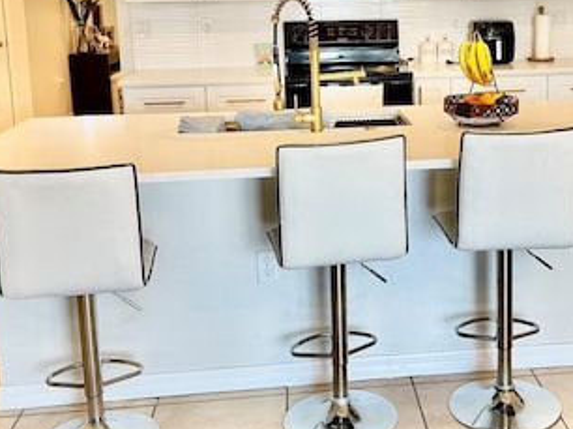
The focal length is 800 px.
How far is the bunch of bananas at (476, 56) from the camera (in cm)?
293.9
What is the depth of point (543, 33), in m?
5.133
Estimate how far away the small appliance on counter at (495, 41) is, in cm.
507.4
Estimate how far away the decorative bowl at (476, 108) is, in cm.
287.9
